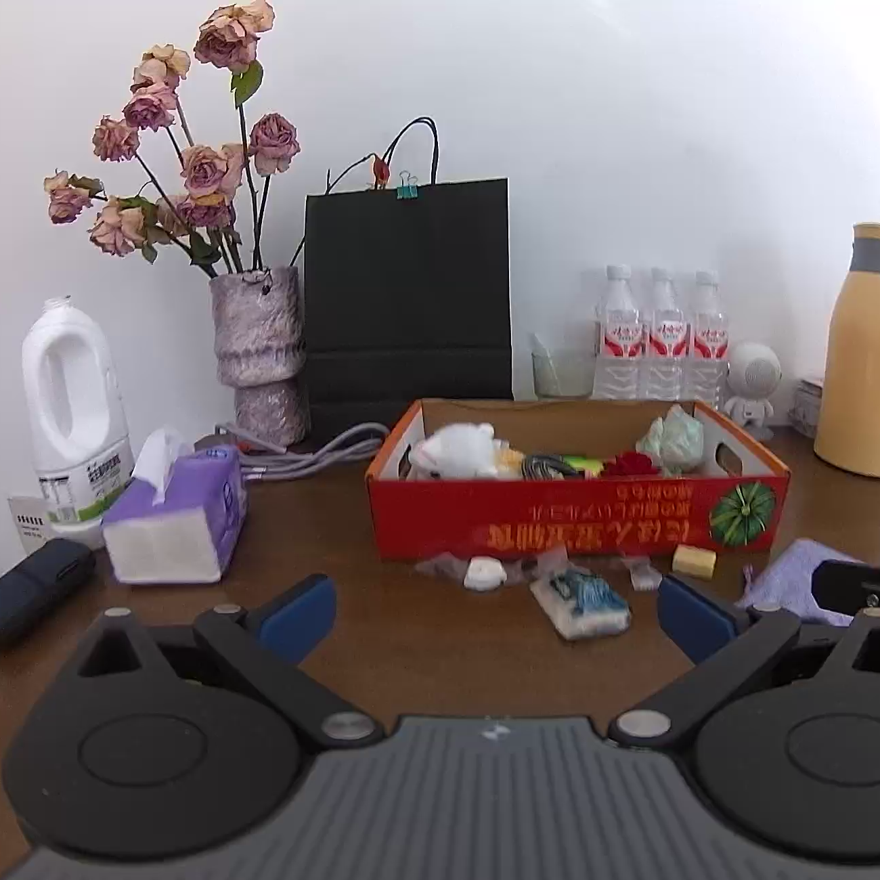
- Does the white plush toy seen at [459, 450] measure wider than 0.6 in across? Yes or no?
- Yes
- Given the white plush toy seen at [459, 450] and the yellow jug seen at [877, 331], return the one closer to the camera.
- The white plush toy
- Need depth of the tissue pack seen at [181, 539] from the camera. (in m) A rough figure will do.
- 0.32 m
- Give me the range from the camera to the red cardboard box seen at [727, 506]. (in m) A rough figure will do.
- 0.36 m
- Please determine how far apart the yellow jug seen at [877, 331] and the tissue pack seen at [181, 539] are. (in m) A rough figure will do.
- 0.72 m
